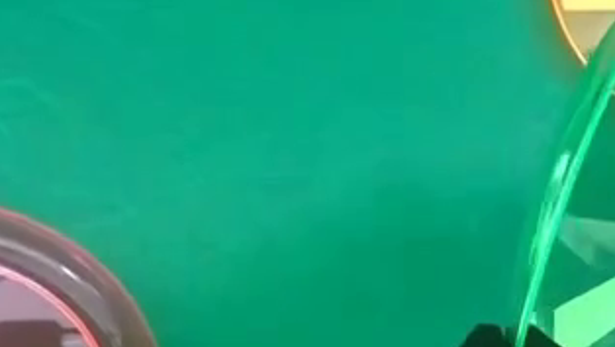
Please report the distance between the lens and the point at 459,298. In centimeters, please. 31.7 centimeters
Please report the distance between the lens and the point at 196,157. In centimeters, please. 28.7 centimeters
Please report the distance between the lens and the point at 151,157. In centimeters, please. 28.1 centimeters
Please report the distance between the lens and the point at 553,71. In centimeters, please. 37.4 centimeters
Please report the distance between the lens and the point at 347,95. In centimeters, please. 32.0 centimeters
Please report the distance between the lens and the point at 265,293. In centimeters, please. 28.4 centimeters
